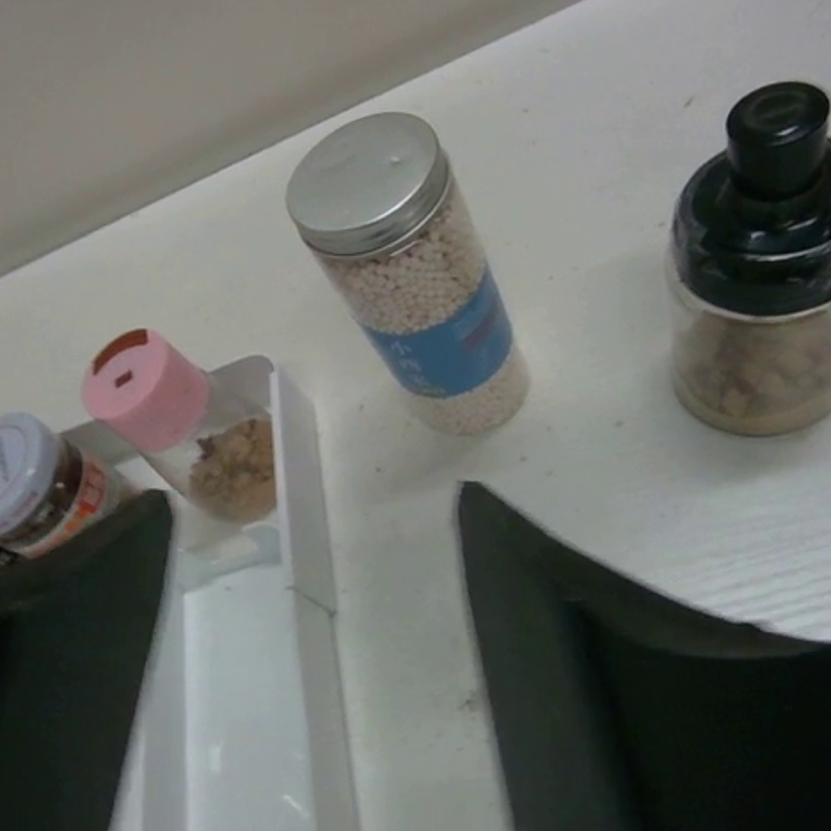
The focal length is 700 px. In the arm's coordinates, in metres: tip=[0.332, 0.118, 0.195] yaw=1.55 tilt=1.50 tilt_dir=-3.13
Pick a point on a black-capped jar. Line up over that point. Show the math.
Black-capped jar: pixel (782, 217)
Going straight down, the gripper lands at: (517, 687)
Error right in the picture ≈ 0.123 m
Error up in the picture ≈ 0.094 m
Picture right, in the arm's axes = (cos(yaw), sin(yaw)) = (cos(1.55), sin(1.55)) = (0.021, 1.000)
Picture up, in the arm's axes = (-sin(yaw), cos(yaw)) = (-1.000, 0.021)
Move = error right × picture right + error up × picture up = 0.123 × (0.021, 1.000) + 0.094 × (-1.000, 0.021) = (-0.091, 0.125) m
New position = tip + move = (0.332, 0.118) + (-0.091, 0.125) = (0.241, 0.243) m
Length of the move = √((-0.091)² + 0.125²) = 0.155 m
Lined up already (within 0.02 m)? 0.155 ≥ 0.02, so no
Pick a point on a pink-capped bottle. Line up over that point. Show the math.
Pink-capped bottle: pixel (201, 435)
Going straight down, the gripper lands at: (517, 687)
Error right in the picture ≈ -0.110 m
Error up in the picture ≈ 0.106 m
Picture right, in the arm's axes = (cos(yaw), sin(yaw)) = (cos(1.55), sin(1.55)) = (0.021, 1.000)
Picture up, in the arm's axes = (-sin(yaw), cos(yaw)) = (-1.000, 0.021)
Move = error right × picture right + error up × picture up = -0.110 × (0.021, 1.000) + 0.106 × (-1.000, 0.021) = (-0.108, -0.108) m
New position = tip + move = (0.332, 0.118) + (-0.108, -0.108) = (0.224, 0.010) m
Length of the move = √((-0.108)² + (-0.108)²) = 0.153 m
Lined up already (within 0.02 m)? 0.153 ≥ 0.02, so no
